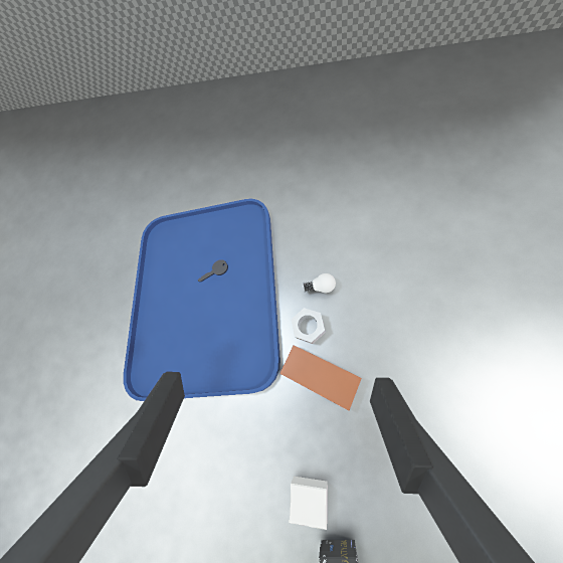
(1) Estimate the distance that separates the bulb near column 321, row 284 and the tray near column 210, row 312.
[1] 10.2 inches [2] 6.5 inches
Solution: 2
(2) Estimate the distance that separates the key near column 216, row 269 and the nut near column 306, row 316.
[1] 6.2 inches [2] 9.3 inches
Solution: 1
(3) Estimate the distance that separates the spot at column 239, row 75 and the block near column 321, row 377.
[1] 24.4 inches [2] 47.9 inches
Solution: 1
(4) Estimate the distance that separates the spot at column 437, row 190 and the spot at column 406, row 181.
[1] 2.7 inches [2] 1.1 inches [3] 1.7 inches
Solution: 3
